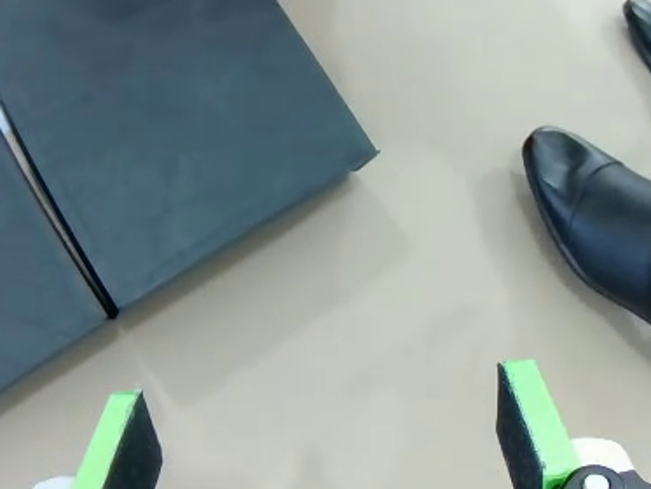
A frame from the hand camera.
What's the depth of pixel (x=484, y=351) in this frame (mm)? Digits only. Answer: 469
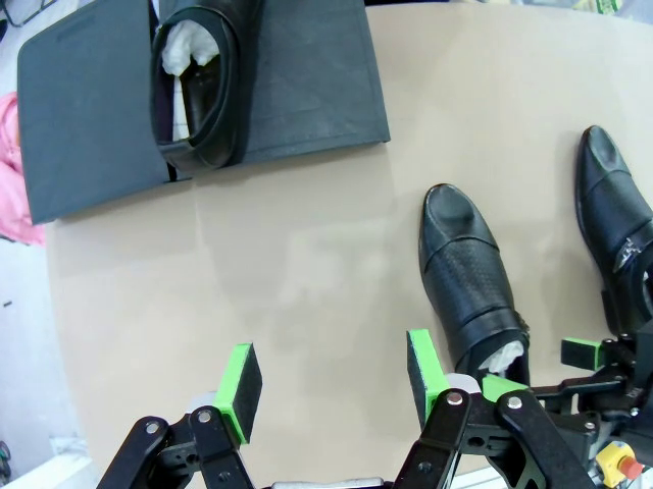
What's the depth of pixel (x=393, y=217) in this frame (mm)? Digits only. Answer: 393
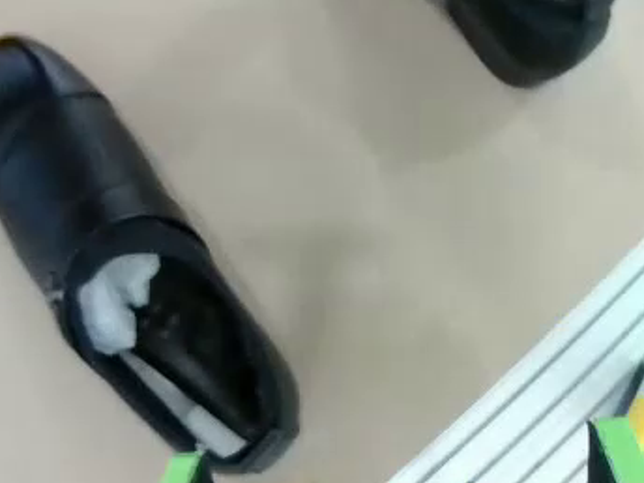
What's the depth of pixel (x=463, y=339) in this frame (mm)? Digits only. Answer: 389
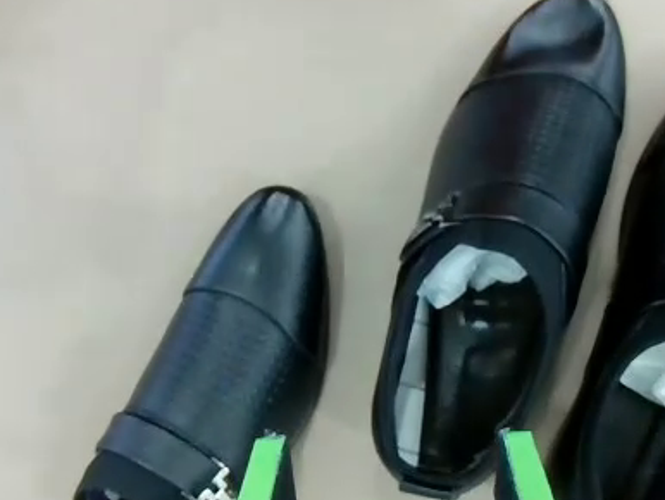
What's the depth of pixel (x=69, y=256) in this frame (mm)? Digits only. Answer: 396
